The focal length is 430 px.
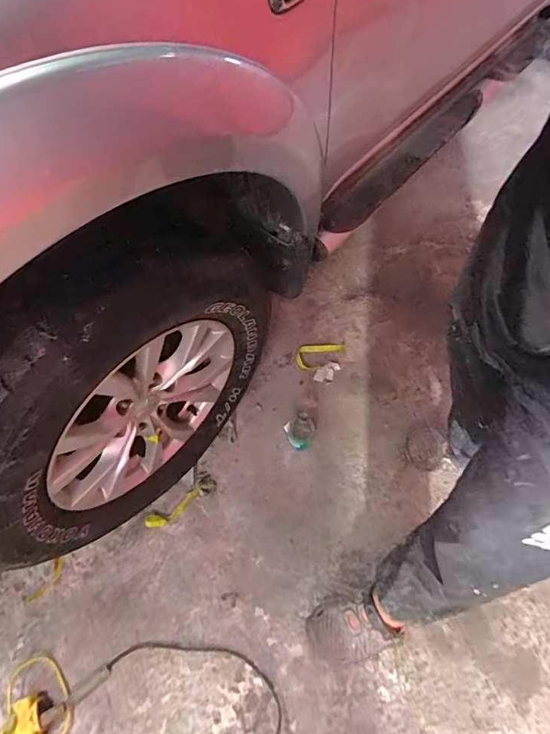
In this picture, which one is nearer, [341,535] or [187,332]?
[187,332]

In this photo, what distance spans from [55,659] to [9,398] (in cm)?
77.4

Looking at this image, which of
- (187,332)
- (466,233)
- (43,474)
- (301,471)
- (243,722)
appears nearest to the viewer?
(43,474)

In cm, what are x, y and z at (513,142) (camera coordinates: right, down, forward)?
(106.7, -102.2, 192.7)

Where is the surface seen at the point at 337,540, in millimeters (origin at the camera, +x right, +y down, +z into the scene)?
(146, 415, 1150)

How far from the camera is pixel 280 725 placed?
984mm

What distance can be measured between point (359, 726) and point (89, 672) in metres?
0.58

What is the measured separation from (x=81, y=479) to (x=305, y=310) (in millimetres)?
911

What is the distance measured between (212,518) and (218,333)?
523 mm

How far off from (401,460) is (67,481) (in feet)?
2.79

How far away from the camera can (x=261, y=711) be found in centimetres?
99.0

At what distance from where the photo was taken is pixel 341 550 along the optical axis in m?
1.13

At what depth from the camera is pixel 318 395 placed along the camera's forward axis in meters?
1.34

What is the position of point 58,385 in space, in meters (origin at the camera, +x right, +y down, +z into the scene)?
(-0.301, 0.022, 0.584)

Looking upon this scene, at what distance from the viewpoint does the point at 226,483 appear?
1219 millimetres

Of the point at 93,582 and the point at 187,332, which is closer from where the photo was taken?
the point at 187,332

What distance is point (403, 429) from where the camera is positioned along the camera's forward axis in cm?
129.1

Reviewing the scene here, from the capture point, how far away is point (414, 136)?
4.658ft

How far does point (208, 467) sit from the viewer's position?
4.061 feet

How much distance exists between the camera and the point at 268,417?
1311mm

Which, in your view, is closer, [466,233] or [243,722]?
[243,722]

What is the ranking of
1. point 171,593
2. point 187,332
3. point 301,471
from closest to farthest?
point 187,332 → point 171,593 → point 301,471

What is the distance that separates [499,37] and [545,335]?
155.9 cm
